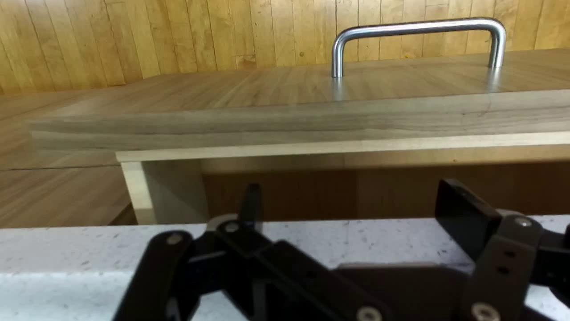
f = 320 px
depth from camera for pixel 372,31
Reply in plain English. The camera sees pixel 372,31 at a depth of 20.7 centimetres.
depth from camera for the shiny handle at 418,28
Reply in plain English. The camera sees the shiny handle at 418,28 at a depth of 20.5 centimetres.
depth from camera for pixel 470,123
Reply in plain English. The camera sees pixel 470,123 at a depth of 15.2 centimetres.
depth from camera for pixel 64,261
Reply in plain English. The camera sees pixel 64,261 at a depth of 15.1 centimetres.
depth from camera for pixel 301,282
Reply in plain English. The camera sees pixel 301,282 at a depth of 8.0 centimetres.
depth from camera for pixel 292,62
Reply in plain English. The camera sees pixel 292,62 at a depth of 93.2 centimetres.
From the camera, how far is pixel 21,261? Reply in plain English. From the lens, pixel 21,261 is about 15.3 centimetres away.
